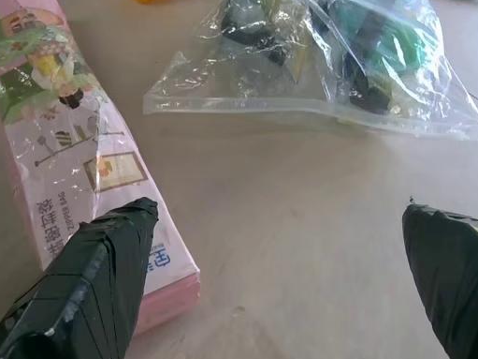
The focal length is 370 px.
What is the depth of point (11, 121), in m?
0.191
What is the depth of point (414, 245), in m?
0.097
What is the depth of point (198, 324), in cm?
18.0
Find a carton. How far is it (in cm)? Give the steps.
Location: (68, 120)
Edges: (15, 167), (120, 115)
Size in the image = √((120 - 15)² + (167 - 115)²) = 117 px
Actual size ≈ 5.8 cm
Depth = focal length × actual size / size in the image = 370 × 5.8 / 117 = 18.3 cm
